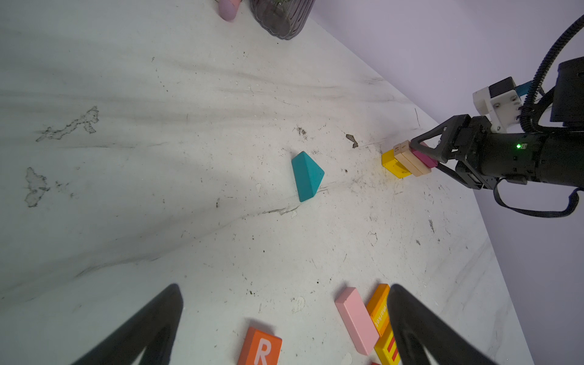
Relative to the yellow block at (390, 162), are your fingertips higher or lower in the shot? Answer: lower
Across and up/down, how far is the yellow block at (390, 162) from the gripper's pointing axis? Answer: 209 millimetres to the right, 66 millimetres down
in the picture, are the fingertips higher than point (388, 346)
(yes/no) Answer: yes
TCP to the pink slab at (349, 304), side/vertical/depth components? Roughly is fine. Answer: 76 millimetres to the right, 144 millimetres down, 92 millimetres forward
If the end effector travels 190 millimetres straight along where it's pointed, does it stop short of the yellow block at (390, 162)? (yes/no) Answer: yes
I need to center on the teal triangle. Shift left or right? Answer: right
